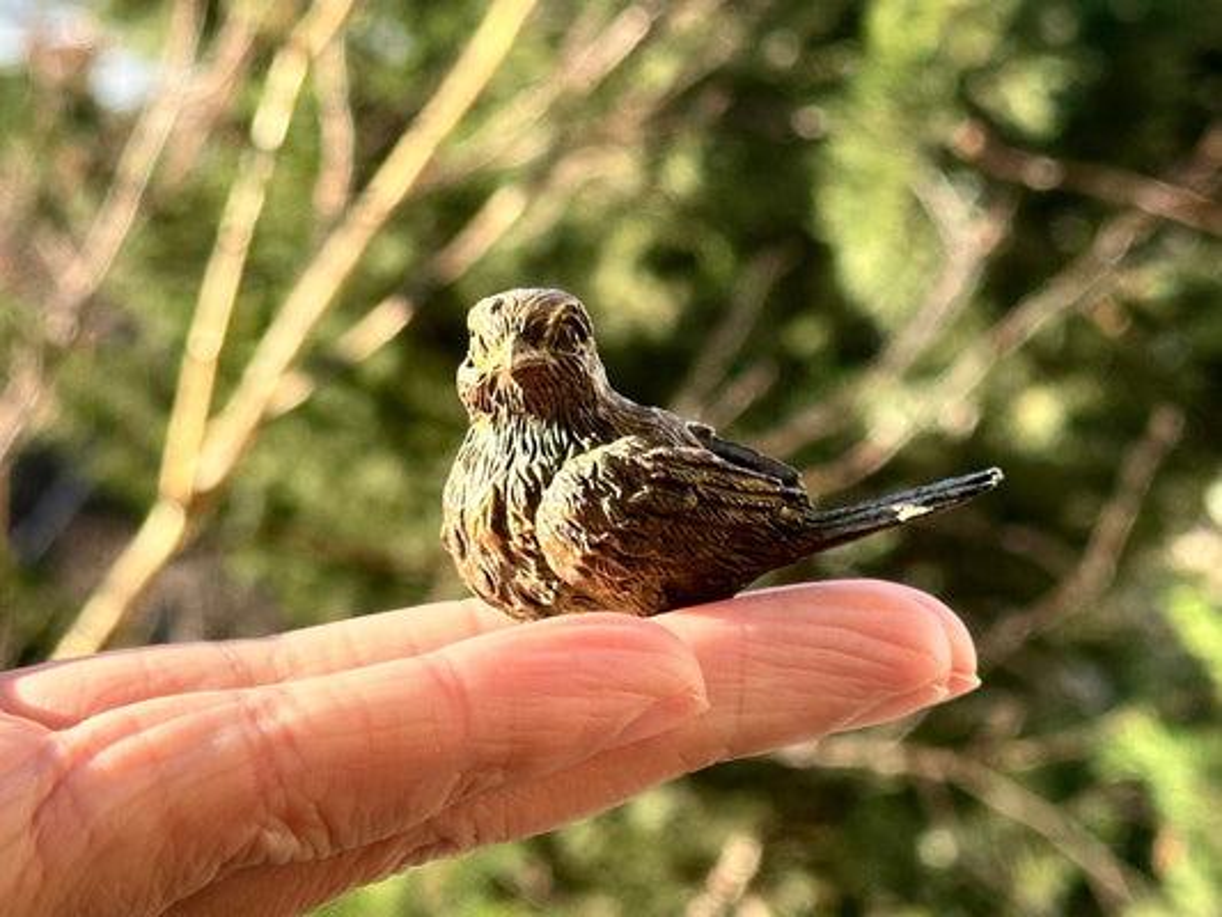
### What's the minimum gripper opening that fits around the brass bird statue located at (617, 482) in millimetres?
22mm.

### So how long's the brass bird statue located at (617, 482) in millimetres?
56mm.

